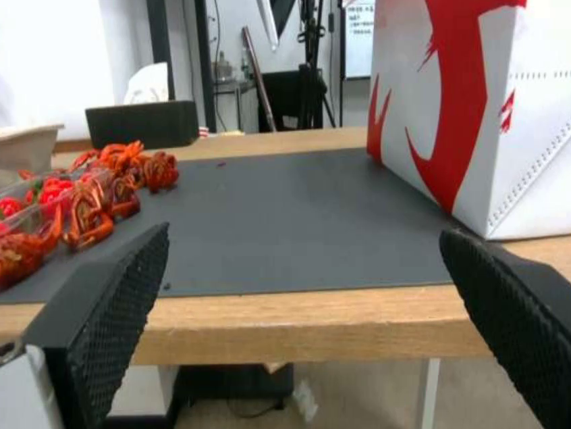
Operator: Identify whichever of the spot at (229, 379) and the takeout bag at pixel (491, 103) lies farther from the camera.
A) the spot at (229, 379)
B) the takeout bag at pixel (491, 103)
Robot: A
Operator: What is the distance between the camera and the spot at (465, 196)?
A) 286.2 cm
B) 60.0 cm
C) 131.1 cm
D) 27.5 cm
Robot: D
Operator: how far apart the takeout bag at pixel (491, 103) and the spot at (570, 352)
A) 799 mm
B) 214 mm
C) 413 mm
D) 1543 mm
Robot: B
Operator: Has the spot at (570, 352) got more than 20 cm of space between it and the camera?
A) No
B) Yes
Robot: A
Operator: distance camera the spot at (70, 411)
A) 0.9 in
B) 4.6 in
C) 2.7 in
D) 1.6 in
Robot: C
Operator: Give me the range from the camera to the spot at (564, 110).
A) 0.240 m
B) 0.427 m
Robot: A
